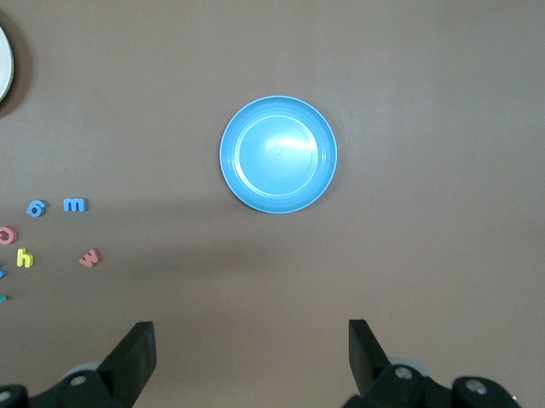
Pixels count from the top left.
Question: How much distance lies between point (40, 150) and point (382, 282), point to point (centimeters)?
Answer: 66.0 centimetres

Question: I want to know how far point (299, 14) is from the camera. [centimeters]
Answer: 54.7 centimetres

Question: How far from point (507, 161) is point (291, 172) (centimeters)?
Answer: 37.9 centimetres

